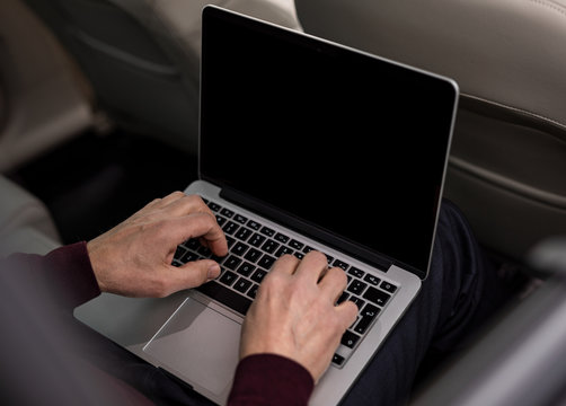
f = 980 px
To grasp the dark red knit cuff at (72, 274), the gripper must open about 6.5 centimetres.
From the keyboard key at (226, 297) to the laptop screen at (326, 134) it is 21.7 centimetres.
